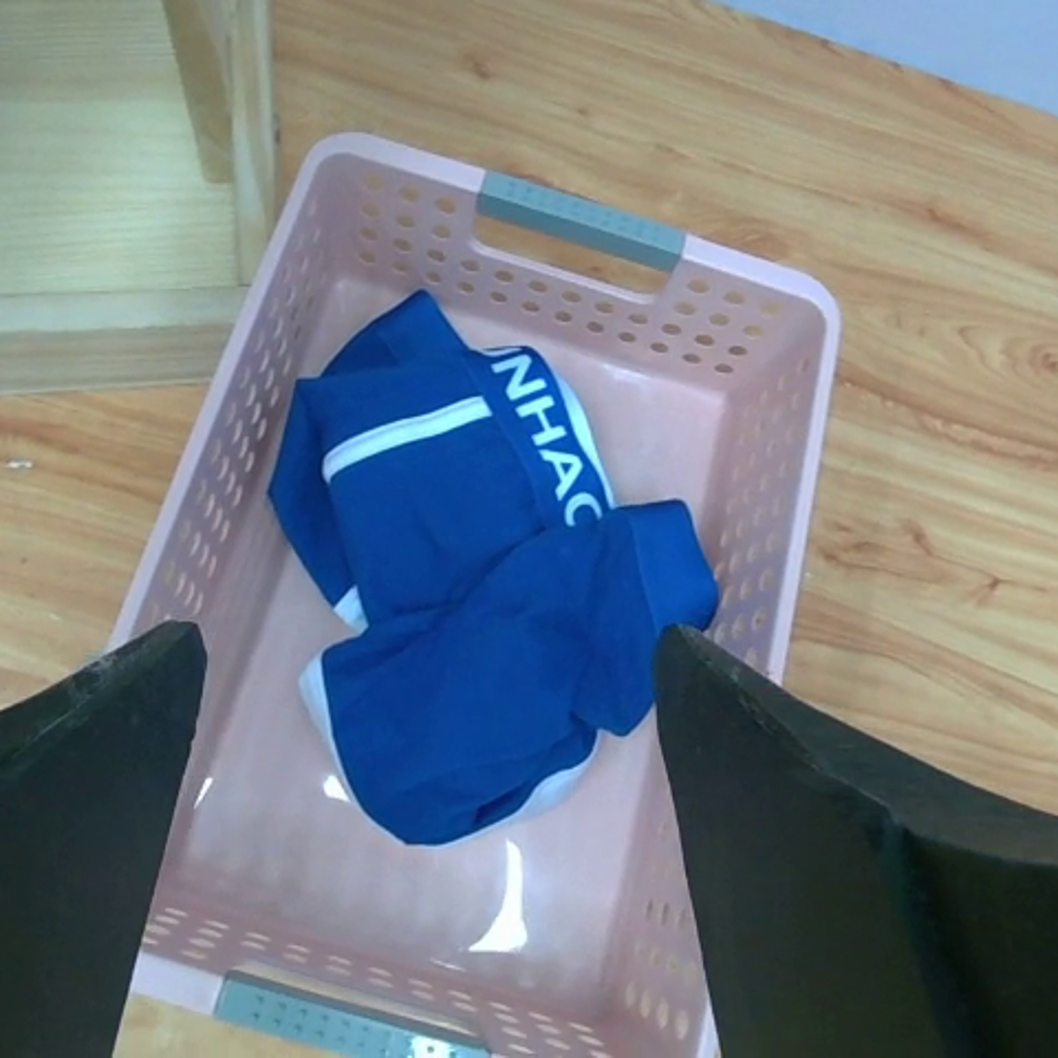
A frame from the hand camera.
Which way must the camera pan, right or left, for the pink basket at [201, 508] to arrive at the middle of the frame?

Left.

For someone behind the camera facing the same way, is the pink basket at [201, 508] on their right-hand side?

No.

